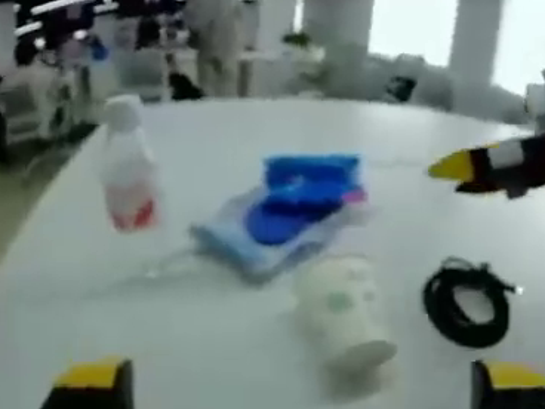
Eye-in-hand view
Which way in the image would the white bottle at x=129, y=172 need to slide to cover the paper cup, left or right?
Right
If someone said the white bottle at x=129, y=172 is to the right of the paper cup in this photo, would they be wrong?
Yes
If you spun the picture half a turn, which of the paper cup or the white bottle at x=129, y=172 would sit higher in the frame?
The paper cup
